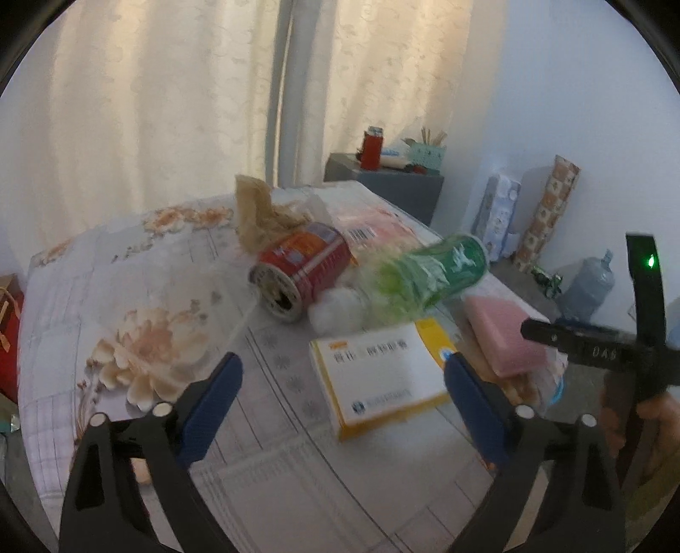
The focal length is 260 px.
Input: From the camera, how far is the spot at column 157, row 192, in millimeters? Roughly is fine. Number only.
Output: 762
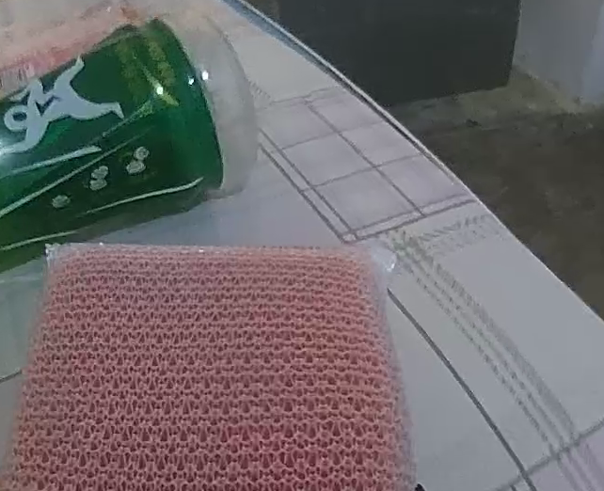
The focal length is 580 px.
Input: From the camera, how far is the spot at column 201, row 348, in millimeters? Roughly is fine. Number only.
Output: 115
